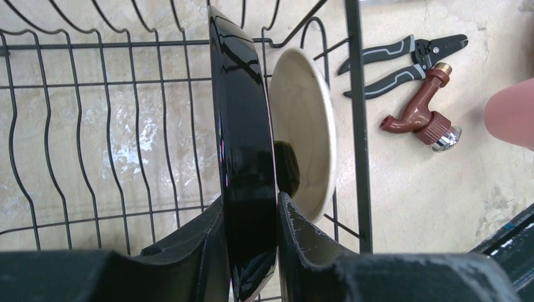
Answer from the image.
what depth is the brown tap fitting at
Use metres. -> Approx. 0.318 m.
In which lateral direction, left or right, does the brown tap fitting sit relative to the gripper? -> Right.
